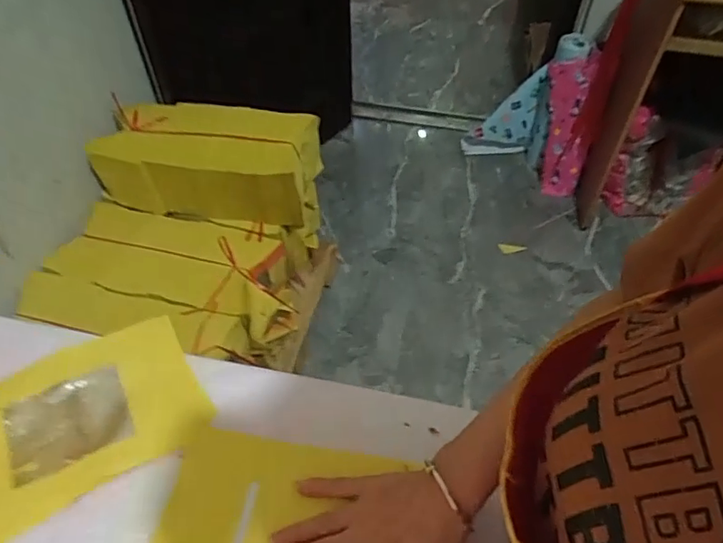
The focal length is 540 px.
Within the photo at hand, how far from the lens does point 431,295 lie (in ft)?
5.812

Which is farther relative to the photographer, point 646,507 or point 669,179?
point 669,179

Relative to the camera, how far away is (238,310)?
3.794 ft

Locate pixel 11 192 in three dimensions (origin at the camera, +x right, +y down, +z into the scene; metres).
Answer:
(-0.768, -0.173, 1.191)

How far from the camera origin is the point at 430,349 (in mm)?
1631

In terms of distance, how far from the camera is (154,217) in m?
1.362

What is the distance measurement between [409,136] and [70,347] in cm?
199.9

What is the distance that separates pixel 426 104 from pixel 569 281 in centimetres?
112.0

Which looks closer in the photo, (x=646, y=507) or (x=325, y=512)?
(x=646, y=507)

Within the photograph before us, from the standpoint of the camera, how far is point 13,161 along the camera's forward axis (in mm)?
1180

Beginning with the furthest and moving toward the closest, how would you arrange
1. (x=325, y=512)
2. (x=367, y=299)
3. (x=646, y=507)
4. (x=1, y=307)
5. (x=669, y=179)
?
1. (x=669, y=179)
2. (x=367, y=299)
3. (x=1, y=307)
4. (x=325, y=512)
5. (x=646, y=507)

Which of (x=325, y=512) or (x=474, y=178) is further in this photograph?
(x=474, y=178)

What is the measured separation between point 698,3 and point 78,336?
157.2 cm

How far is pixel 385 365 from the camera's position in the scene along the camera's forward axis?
1.592 m

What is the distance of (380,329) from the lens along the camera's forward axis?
166.2 centimetres

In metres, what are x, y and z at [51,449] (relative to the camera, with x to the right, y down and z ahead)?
(-0.286, 0.164, 0.501)

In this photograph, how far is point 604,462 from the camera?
22.3 cm

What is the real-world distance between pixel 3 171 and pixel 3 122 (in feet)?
0.336

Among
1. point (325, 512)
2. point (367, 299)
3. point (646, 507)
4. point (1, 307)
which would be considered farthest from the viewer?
point (367, 299)

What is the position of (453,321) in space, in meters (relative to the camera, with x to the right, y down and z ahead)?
(0.288, 0.155, 1.696)

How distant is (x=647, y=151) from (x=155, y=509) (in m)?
1.901

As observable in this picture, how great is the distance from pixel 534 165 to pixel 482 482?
6.297 feet

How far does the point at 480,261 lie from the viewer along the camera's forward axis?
1.856m
